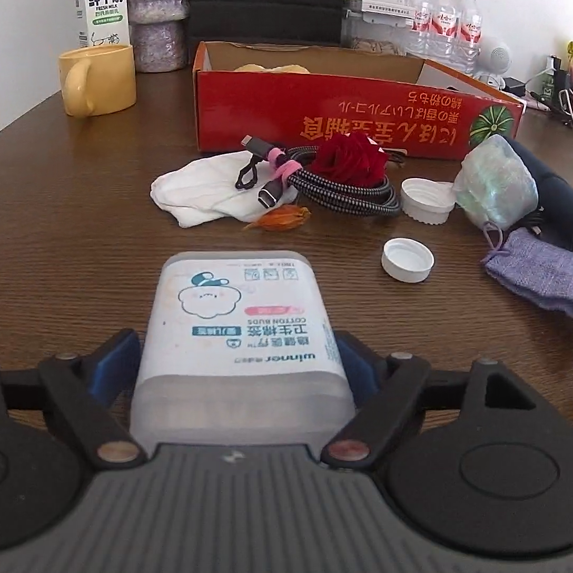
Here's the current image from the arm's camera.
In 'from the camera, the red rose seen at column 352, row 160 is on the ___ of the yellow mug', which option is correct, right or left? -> Right.
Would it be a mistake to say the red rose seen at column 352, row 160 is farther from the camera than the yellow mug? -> Yes.
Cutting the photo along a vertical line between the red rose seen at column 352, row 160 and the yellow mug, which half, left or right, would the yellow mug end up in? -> Left.
